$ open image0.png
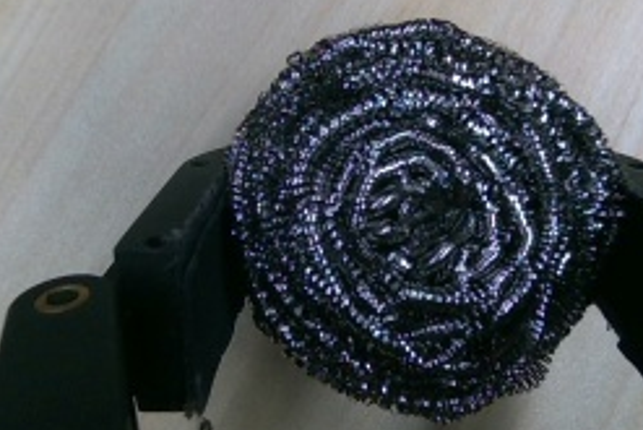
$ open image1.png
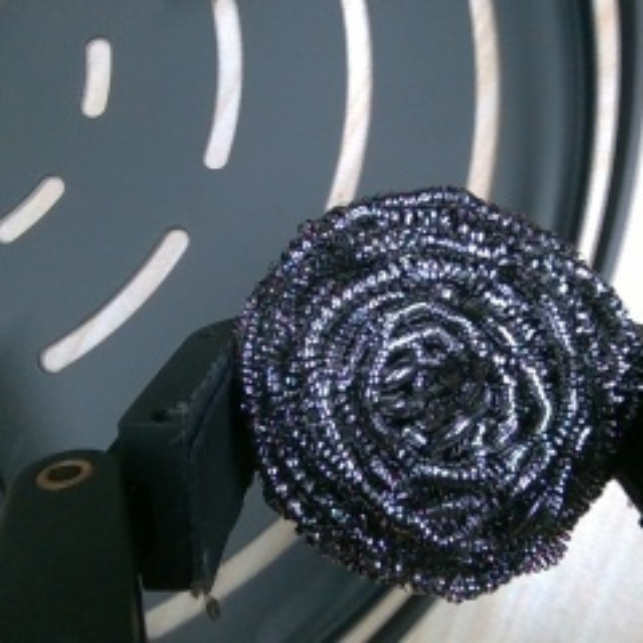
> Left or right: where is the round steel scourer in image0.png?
Right
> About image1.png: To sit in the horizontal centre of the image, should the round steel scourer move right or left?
Left
